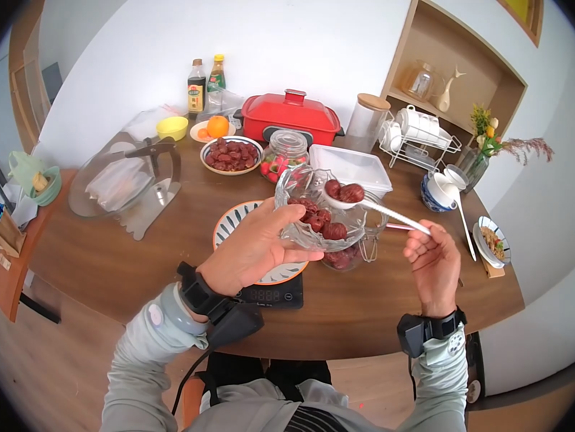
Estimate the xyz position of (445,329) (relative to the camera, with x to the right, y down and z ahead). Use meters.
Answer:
(0.206, 0.150, 0.206)

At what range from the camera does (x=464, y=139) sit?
0.799 metres

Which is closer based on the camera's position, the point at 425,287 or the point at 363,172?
the point at 425,287

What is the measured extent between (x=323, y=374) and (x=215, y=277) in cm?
48.8

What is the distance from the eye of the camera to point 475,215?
69.9 cm

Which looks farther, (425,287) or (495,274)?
(495,274)

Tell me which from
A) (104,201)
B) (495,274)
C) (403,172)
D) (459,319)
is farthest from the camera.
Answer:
(403,172)

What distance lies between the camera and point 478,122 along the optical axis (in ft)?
1.873

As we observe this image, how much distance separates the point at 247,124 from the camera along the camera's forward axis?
632mm

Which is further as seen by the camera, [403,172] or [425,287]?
[403,172]

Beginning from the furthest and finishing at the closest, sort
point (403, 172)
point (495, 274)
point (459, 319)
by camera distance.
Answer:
point (403, 172) > point (495, 274) > point (459, 319)

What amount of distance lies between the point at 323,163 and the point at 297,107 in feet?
0.706

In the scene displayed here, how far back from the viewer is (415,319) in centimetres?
22.8

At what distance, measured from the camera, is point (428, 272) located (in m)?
0.250

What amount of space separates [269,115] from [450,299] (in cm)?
63.0

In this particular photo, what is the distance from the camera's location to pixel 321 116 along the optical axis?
63.7 centimetres

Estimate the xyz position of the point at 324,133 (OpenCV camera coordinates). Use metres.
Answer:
(0.115, -0.255, 0.651)

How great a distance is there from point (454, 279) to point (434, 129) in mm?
616

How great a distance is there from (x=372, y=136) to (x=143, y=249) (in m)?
0.676

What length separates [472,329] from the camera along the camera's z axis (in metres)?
0.422

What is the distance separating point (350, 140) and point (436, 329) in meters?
0.565

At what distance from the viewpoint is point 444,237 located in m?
0.230

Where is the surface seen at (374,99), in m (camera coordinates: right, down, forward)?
(0.241, -0.321, 0.518)
